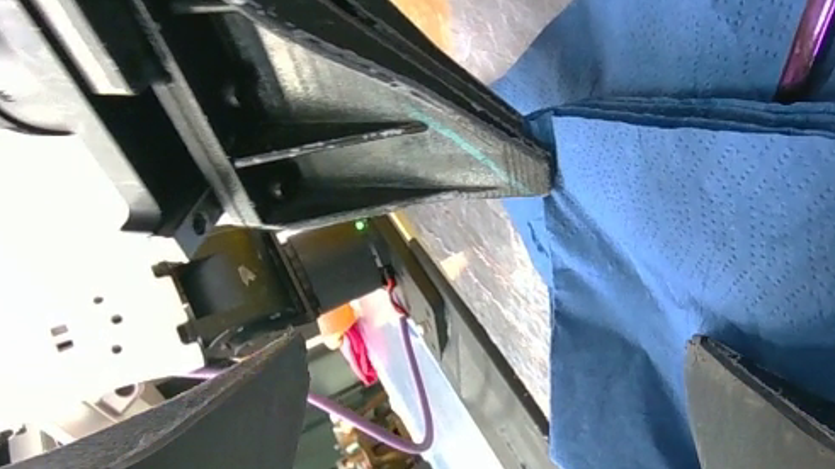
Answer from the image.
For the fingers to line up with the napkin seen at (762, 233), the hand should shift 1.9 in right.
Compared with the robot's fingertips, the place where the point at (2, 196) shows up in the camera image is higher.
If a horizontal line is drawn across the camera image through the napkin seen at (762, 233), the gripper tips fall below it.
